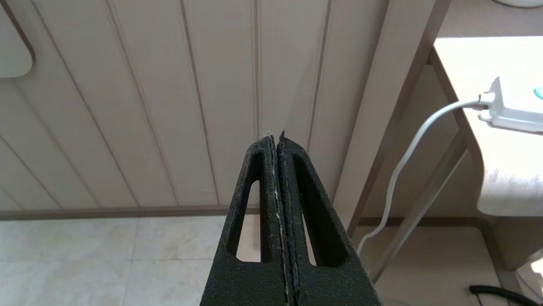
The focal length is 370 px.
Query: How far into the scene is the power strip at [542, 109], counting from the camera? Give it in millimeters.
Result: I'd say 368 mm.
Query: Given the spot at [129, 123] and the spot at [21, 16], return the one closer to the camera.
Result: The spot at [21, 16], it seems.
Query: Seen from the camera, which is farther off, the spot at [464, 92] or the spot at [61, 264]?
Result: The spot at [61, 264] is the more distant one.
Query: Distance of the spot at [168, 179] from camera < 460 mm? Answer yes or no.
Result: no
Query: distance camera the spot at [477, 3]
Give it in millimeters.
Result: About 559 mm from the camera.
Query: Report the depth value at the spot at [145, 117]. Give it in millimeters.
Result: About 716 mm from the camera.
